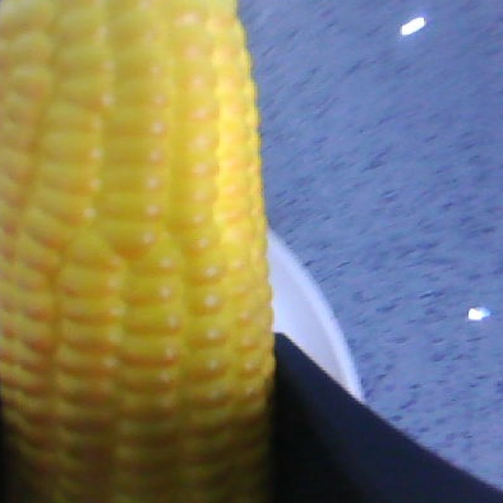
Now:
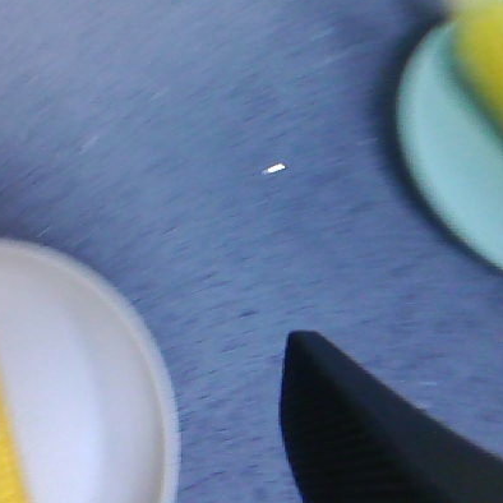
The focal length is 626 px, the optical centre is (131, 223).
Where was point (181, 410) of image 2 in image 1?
hidden
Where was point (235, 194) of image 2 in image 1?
[476, 135]
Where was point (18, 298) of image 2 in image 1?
hidden
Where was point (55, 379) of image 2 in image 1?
hidden
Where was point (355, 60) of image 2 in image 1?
out of view
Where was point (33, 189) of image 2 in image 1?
hidden
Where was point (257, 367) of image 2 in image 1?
[454, 396]
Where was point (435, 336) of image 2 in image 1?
out of view
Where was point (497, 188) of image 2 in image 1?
out of view
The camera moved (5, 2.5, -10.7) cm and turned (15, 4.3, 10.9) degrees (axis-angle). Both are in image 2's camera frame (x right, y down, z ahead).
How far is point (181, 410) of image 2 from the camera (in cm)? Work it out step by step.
Match in image 1: hidden, so can't triangulate
Depth by eye ≈ 31.1 cm
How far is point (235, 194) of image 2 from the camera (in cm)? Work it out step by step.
Match in image 1: (476, 135)
Lens distortion: small
With the camera's turn undone = (476, 135) rotated by (-15, -4.3, -10.9) degrees = (406, 243)
Parallax in x = 406 - 235 = 171 px
Pixels from centre = 406 - 131 = 275 px
Depth = (focal length · move right - pixels from centre · move ahead) / parallax = (626 · 5 - 275 · (-10.7)) / 171 = (3130 - (-2942.5)) / 171 = 6072.5 / 171 = 35.5 cm
